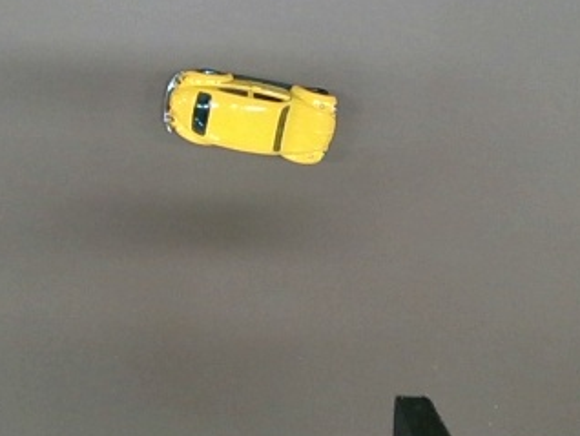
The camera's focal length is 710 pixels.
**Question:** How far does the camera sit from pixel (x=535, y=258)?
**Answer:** 52.0 centimeters or so.

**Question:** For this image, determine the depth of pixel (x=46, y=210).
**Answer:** Roughly 46.7 centimeters.

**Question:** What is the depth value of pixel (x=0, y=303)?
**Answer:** About 48.8 centimeters.

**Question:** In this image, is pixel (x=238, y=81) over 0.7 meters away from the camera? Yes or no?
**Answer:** No.

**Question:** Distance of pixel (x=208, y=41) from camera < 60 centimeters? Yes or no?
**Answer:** Yes.

